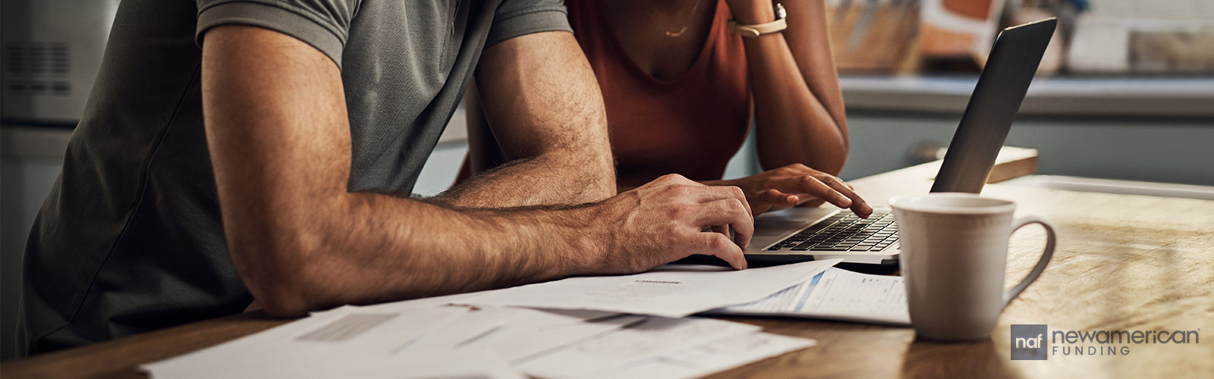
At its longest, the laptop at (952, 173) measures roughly 33 centimetres.
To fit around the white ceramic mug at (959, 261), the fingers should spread 9 centimetres.
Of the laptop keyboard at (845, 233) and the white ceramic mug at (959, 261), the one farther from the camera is the laptop keyboard.
